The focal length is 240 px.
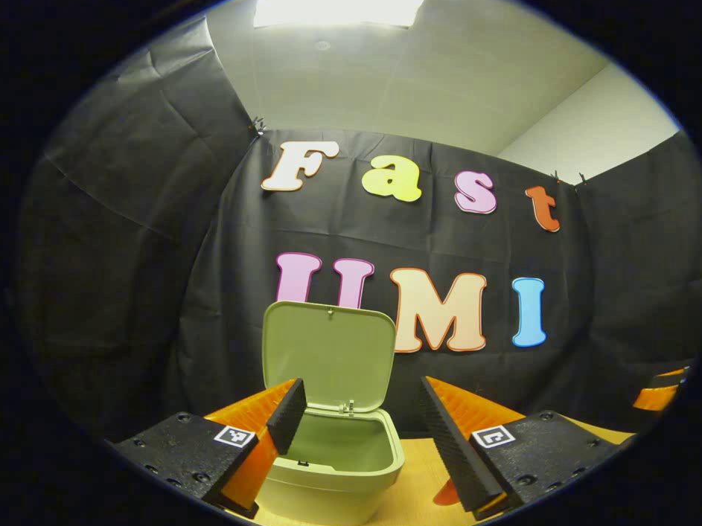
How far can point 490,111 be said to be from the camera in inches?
58.60

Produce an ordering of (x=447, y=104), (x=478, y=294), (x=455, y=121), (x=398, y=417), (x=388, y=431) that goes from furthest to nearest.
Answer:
1. (x=455, y=121)
2. (x=447, y=104)
3. (x=478, y=294)
4. (x=398, y=417)
5. (x=388, y=431)

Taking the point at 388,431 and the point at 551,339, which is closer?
the point at 388,431

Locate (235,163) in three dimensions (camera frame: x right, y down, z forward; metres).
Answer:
(-0.492, -0.474, 0.824)

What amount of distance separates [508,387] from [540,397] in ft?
0.68

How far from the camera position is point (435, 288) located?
0.71m

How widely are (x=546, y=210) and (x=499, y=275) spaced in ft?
1.57

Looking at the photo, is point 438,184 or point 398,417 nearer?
point 398,417

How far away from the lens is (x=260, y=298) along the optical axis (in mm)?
707

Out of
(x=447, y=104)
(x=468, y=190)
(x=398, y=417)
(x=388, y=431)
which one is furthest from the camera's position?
(x=447, y=104)

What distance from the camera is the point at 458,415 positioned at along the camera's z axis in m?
0.08

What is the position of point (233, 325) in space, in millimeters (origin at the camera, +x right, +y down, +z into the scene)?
(-396, 234, 693)

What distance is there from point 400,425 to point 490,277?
0.65 meters

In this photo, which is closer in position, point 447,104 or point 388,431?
point 388,431

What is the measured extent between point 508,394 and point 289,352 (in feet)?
2.54

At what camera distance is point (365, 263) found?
72.0 cm

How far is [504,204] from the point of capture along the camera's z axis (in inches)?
30.97

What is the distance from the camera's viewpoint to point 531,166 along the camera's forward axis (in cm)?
143.3

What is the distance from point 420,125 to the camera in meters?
1.91

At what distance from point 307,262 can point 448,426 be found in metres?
0.68

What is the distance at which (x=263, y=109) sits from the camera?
177.1 centimetres

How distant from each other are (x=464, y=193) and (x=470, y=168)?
0.19 meters

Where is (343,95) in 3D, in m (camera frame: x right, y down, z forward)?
(-0.101, -1.730, 1.624)
